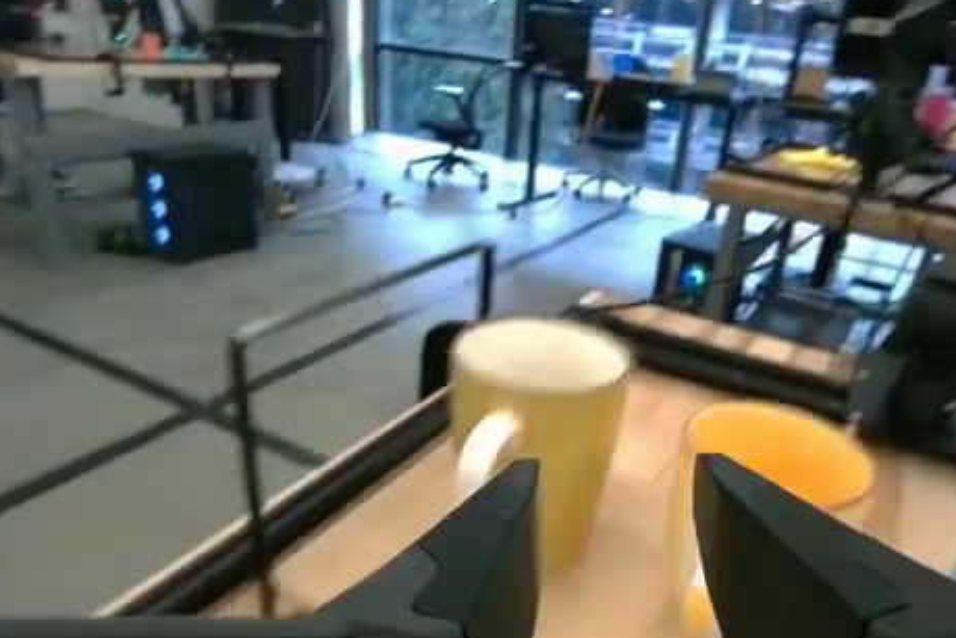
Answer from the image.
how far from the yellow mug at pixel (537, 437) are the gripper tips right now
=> 0.208 m.
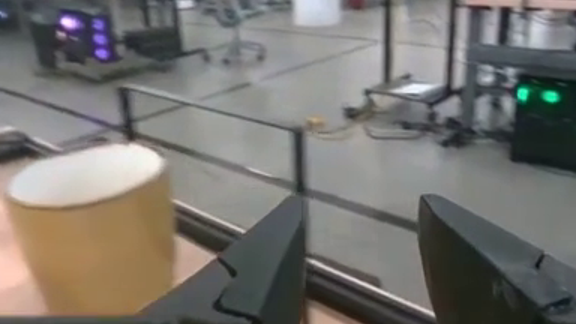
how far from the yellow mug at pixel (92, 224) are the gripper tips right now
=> 0.200 m.
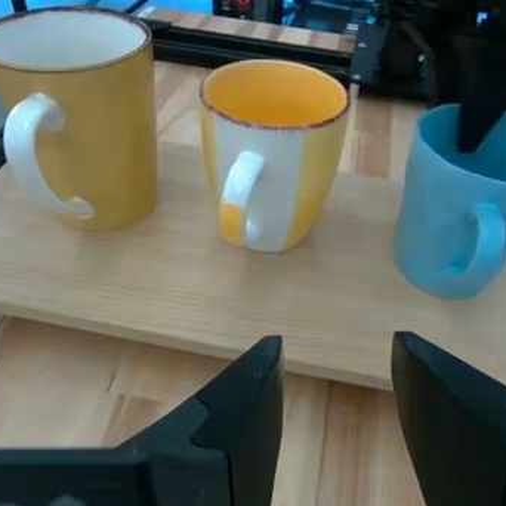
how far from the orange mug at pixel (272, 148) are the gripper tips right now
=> 0.166 m.
